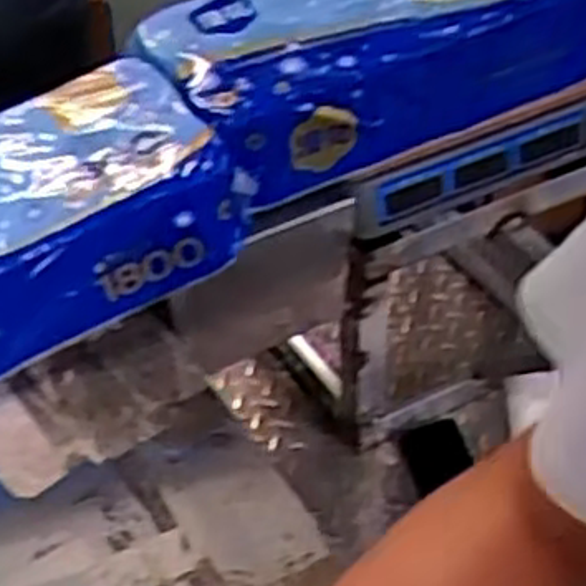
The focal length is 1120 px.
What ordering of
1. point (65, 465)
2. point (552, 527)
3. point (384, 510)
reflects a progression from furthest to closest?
point (384, 510) → point (65, 465) → point (552, 527)

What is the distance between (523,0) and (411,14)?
4.30 inches

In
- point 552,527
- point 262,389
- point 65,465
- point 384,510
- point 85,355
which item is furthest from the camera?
point 262,389

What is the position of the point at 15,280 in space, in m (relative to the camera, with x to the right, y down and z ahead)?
(-0.228, -0.010, 0.915)

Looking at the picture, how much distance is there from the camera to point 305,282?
117.2 cm

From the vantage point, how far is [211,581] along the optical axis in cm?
85.1

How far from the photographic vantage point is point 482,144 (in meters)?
1.18

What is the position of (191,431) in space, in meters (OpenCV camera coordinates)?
(-0.089, 0.120, 0.967)

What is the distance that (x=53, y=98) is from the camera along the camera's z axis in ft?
3.43

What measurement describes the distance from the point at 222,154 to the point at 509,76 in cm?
33.1

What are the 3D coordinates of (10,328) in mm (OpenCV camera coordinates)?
(-239, 30, 938)

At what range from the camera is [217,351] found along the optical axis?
119.1cm

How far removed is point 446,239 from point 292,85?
0.26 metres

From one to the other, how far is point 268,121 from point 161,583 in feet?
1.40

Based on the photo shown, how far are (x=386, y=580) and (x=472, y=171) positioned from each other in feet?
2.48

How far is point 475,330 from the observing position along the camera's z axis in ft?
5.07

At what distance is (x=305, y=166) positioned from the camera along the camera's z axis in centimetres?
107.2

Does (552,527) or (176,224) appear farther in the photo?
(176,224)

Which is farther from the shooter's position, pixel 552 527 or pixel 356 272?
pixel 356 272

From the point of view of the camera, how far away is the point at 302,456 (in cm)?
133.1

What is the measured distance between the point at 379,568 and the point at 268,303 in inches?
26.74

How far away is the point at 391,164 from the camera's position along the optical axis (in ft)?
3.70

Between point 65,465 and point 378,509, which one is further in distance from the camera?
point 378,509
